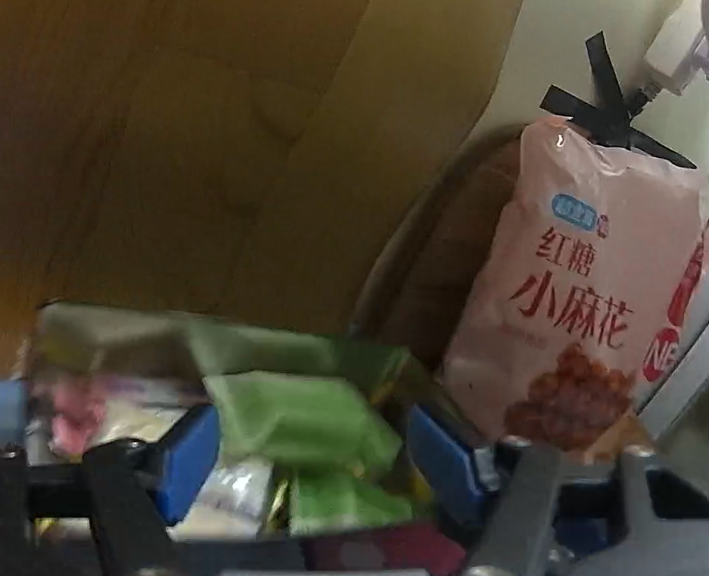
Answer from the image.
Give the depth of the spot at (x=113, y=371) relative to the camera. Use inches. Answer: 9.3 inches or so.
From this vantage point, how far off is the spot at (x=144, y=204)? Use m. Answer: The camera is 0.270 meters from the spot at (x=144, y=204).
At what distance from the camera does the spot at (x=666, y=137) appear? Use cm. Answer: Approximately 40.9 centimeters.
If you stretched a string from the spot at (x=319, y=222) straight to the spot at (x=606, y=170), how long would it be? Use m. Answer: About 0.188 meters.
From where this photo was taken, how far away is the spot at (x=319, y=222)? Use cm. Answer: Estimated at 31.7 centimeters.
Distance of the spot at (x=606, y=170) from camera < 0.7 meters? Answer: yep
